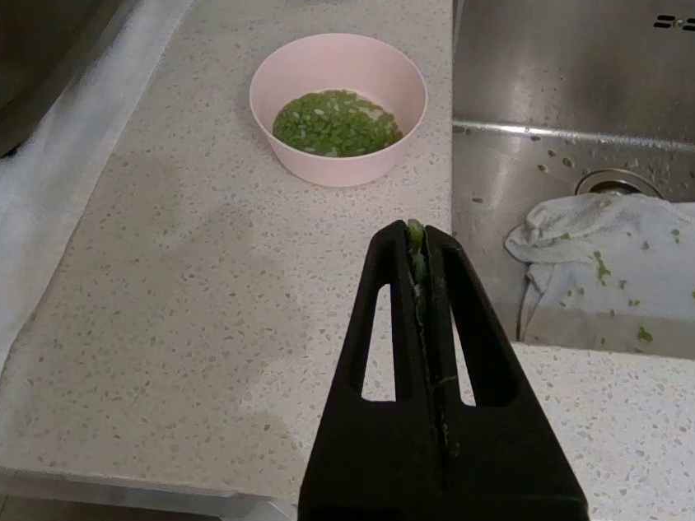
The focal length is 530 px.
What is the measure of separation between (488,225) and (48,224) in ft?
1.396

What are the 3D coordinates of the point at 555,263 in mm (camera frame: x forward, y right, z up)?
(545, 217, -3)

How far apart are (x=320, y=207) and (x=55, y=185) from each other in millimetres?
177

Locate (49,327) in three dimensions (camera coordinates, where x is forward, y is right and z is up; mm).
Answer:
(315, -174, -39)

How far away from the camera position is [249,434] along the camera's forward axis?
28.3 cm

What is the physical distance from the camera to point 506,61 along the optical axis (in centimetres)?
57.9

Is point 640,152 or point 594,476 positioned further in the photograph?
point 640,152

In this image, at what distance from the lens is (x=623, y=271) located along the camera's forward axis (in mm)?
537

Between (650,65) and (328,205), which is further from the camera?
(650,65)

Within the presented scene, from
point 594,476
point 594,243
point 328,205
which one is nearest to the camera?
point 594,476

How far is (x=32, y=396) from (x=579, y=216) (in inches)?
20.50

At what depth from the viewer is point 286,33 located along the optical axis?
445 mm

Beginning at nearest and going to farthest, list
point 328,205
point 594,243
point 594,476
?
point 594,476
point 328,205
point 594,243

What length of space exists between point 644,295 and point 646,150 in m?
0.203

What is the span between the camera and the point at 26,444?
28.1 centimetres

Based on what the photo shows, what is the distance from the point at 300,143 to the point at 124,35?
0.583 ft

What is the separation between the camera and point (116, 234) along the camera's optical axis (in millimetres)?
348

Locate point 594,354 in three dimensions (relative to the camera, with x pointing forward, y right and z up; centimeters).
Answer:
(29.5, 14.1, -5.3)

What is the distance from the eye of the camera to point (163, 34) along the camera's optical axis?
17.18 inches

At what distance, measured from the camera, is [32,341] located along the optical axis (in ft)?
1.020

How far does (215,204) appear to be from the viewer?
1.175 feet

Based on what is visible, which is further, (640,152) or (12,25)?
(640,152)

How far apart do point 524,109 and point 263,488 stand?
0.526 meters
